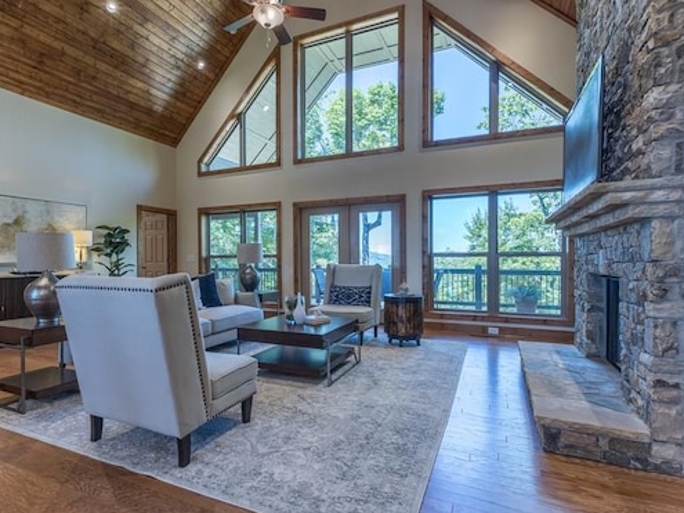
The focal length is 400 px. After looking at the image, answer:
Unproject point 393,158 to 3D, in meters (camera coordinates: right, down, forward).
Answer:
(0.78, -1.54, 6.44)

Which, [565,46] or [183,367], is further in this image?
[565,46]

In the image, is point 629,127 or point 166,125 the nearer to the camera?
point 629,127

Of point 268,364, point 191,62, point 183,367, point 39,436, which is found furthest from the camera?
point 191,62

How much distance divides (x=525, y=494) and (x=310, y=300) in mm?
5251

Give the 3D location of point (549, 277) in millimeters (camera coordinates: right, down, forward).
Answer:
(2781, 284, 5729)

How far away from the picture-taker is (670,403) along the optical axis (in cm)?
220

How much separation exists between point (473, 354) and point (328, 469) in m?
3.00

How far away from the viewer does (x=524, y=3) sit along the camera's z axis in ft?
18.5

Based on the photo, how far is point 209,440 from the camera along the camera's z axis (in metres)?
2.36

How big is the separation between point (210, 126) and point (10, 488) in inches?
280

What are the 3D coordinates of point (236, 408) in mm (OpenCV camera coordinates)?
(-781, 1120, 2886)

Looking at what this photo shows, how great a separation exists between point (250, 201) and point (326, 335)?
469 centimetres

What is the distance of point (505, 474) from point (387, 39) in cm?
642

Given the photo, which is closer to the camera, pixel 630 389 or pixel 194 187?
pixel 630 389

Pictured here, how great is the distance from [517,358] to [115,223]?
6525 millimetres

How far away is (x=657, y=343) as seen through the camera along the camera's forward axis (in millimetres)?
2243

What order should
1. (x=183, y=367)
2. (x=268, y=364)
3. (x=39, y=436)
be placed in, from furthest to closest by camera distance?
(x=268, y=364) → (x=39, y=436) → (x=183, y=367)

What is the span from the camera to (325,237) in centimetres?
702

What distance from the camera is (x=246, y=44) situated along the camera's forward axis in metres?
7.37

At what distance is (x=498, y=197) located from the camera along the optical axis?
19.6ft

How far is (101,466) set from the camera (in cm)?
203

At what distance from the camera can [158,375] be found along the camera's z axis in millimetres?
1946
